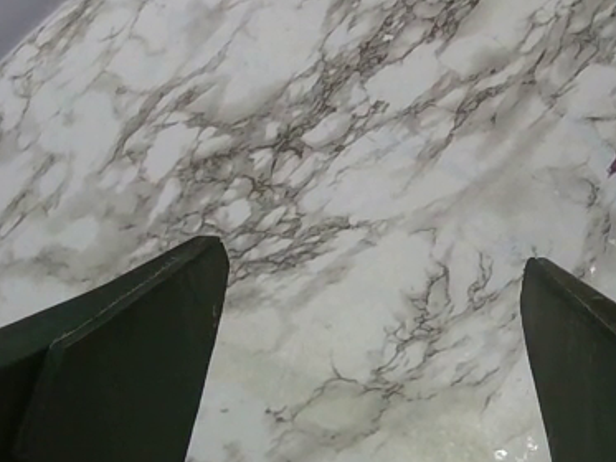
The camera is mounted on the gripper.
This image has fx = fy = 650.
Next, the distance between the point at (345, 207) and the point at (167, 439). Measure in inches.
About 12.9 in apart.
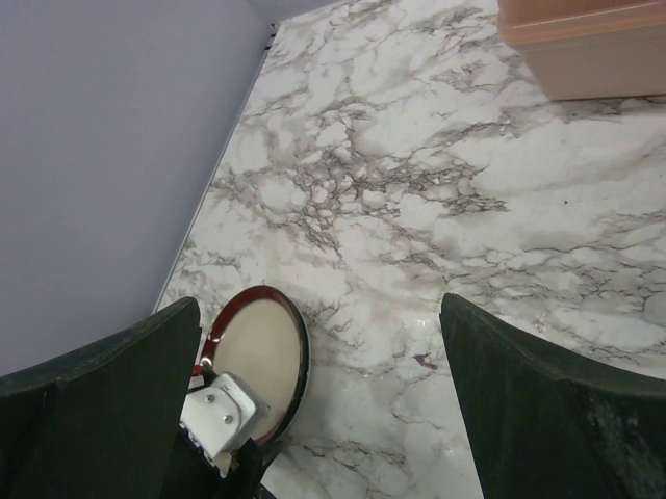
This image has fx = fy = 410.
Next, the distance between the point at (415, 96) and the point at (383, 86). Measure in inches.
About 2.5 in apart.
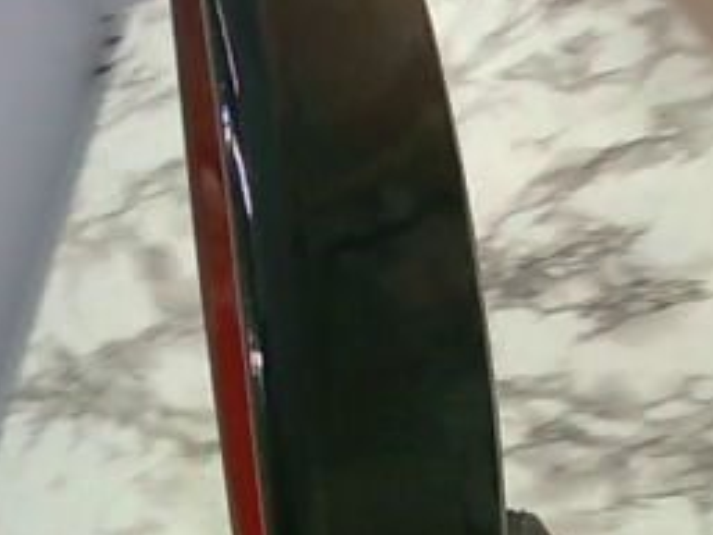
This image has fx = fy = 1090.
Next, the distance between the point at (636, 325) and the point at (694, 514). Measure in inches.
About 4.1 in apart.
